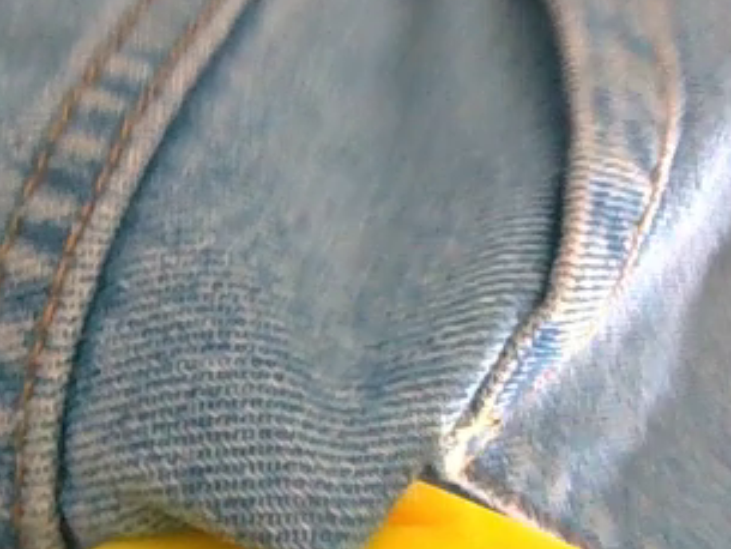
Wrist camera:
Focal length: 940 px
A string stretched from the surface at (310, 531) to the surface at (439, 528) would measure 0.010 m.
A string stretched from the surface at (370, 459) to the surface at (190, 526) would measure 0.016 m.
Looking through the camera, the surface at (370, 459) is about 0.083 m away.
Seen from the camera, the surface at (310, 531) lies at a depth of 0.079 m.
